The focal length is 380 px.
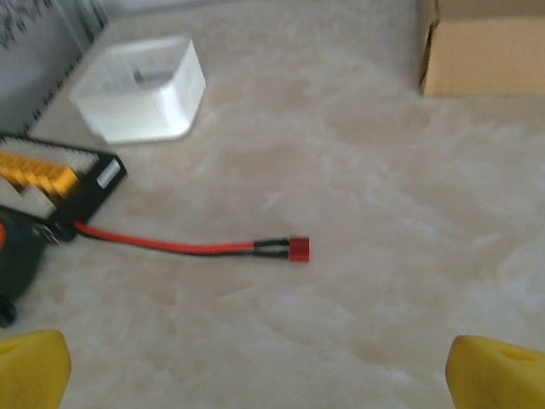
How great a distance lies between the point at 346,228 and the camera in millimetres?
216

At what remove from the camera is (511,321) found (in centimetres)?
17.1

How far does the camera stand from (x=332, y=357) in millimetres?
171

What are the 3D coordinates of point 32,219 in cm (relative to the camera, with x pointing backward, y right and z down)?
(-23.3, -15.2, 0.9)

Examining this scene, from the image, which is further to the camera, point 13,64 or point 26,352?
point 13,64

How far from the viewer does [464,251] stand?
0.196 metres

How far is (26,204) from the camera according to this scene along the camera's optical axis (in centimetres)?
24.5

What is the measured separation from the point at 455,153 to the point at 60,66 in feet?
1.486

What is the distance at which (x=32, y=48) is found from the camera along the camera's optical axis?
42.0 centimetres

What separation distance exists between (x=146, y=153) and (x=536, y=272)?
0.254 m

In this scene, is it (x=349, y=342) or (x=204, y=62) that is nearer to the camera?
(x=349, y=342)

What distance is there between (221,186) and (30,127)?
291 mm

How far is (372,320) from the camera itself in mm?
180

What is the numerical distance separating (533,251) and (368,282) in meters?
0.081

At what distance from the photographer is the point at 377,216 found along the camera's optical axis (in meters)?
0.218

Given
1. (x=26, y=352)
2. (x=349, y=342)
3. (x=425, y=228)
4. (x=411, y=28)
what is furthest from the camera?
(x=411, y=28)

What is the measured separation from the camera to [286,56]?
34.5 centimetres

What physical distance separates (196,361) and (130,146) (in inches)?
7.27

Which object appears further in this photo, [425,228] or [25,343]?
[425,228]

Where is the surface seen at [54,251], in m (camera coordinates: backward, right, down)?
(-0.237, -0.140, 0.030)

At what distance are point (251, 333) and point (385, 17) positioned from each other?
1.038 feet

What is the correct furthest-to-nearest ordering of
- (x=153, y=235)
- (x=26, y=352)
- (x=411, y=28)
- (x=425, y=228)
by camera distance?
(x=411, y=28), (x=153, y=235), (x=425, y=228), (x=26, y=352)

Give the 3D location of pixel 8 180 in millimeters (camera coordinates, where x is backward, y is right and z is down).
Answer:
(-264, -190, -18)
